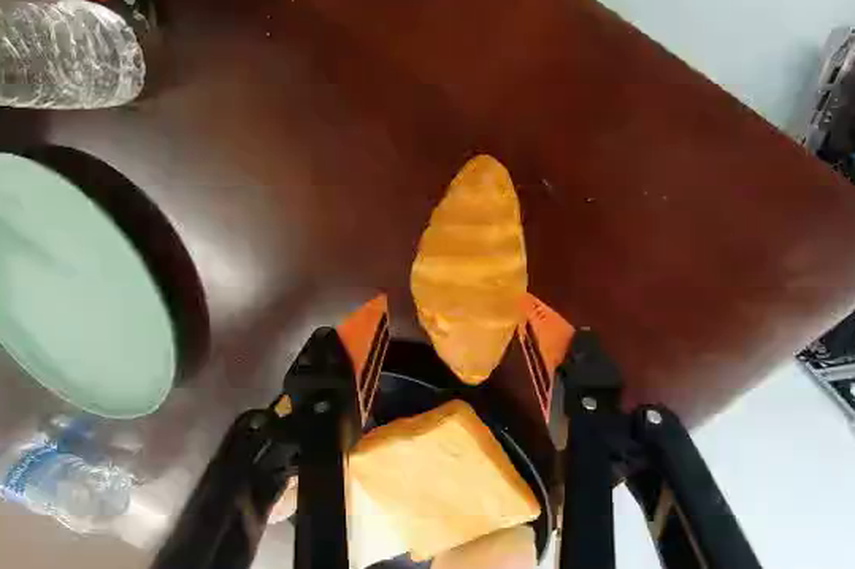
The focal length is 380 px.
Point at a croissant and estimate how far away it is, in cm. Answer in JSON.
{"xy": [471, 260], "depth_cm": 19.7}
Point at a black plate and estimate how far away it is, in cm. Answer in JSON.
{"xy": [524, 463], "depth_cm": 27.1}
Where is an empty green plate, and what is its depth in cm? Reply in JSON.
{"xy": [65, 286], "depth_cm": 33.3}
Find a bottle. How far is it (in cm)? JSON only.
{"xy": [59, 53], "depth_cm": 19.6}
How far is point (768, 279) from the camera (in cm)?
20.4
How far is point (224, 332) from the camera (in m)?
0.315
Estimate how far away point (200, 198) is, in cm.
27.2
